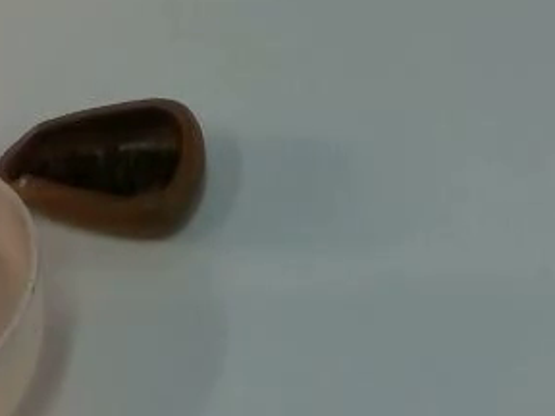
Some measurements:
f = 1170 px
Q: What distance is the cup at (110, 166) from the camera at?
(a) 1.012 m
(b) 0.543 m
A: b
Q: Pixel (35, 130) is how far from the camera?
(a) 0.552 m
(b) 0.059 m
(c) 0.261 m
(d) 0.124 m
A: a
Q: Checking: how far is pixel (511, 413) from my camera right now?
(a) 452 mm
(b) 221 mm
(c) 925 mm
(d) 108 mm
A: a
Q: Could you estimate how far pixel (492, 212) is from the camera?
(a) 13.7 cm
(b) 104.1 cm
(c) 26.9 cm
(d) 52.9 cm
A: d
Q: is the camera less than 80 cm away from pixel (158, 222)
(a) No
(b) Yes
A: b
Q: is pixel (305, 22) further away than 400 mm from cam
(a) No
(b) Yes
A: b
